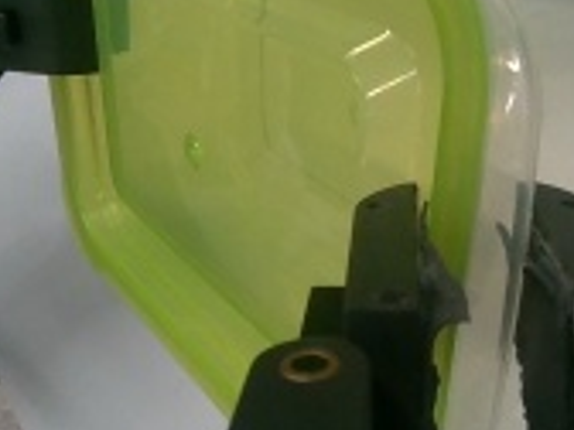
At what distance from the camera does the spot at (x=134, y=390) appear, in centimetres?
Looks like 30.5 centimetres.
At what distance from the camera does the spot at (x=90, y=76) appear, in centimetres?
Looks like 22.2 centimetres.
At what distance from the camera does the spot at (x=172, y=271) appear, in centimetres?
Looks like 21.1 centimetres.
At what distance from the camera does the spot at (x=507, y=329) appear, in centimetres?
Looks like 8.7 centimetres.
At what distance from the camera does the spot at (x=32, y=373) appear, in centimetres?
Looks like 35.2 centimetres.
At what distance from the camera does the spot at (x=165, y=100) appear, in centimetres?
Looks like 19.4 centimetres.
